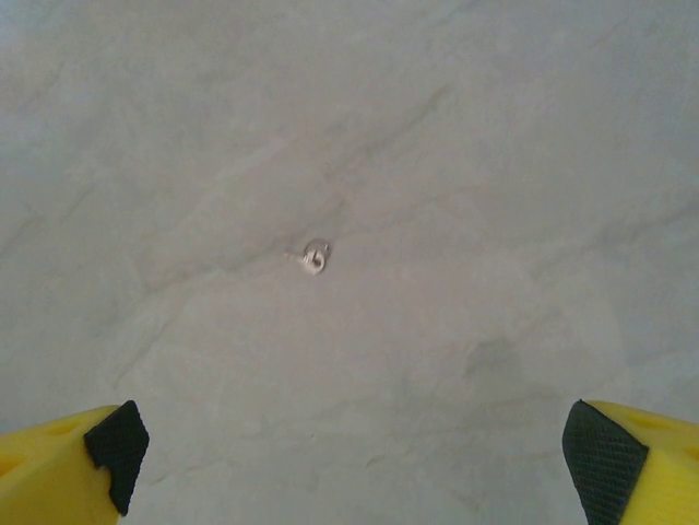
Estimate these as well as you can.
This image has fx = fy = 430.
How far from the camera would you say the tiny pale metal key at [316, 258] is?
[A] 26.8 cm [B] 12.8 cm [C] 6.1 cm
A
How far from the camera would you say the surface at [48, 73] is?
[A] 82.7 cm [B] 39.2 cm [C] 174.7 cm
B
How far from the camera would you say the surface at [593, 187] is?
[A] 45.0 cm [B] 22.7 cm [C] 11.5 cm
B
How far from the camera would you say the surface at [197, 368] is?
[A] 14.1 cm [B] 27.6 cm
B
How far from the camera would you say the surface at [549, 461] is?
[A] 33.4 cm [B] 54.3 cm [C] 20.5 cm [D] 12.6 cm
C
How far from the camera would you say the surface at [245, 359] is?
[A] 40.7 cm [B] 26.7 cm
B
